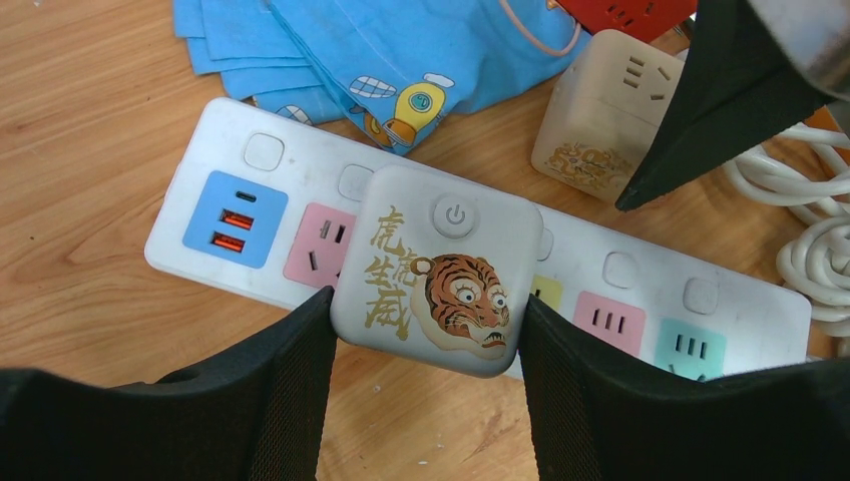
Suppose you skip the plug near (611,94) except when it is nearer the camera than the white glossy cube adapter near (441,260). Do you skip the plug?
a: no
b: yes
b: yes
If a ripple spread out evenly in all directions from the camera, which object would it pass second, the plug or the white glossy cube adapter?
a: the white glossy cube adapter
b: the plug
b: the plug
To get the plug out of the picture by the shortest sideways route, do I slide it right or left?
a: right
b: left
a: right
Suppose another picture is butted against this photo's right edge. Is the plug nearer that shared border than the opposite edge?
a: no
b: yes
b: yes
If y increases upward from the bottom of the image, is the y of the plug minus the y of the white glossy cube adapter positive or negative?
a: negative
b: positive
b: positive
